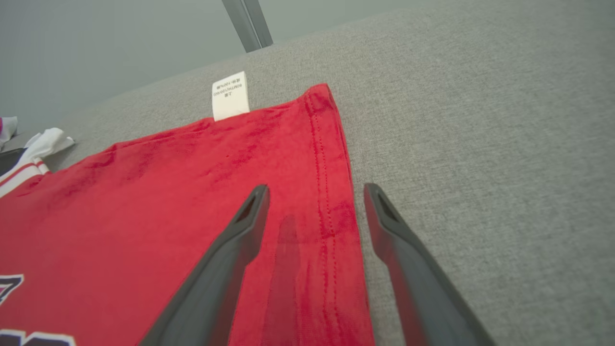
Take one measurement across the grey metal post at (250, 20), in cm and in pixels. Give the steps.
True size ≈ 6.7 cm
Endpoints: (234, 27), (263, 16)
Size in the image = √((263 - 234)² + (27 - 16)²) = 31 px
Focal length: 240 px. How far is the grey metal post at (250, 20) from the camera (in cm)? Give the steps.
Depth = focal length × true size / size in the image = 240 × 6.7 / 31 = 51.9 cm
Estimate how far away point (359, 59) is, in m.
0.203
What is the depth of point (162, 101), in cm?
24.7
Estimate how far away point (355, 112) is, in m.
0.163
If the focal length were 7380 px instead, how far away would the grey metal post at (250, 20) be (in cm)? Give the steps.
Depth = focal length × true size / size in the image = 7380 × 6.7 / 31 = 1595.0 cm
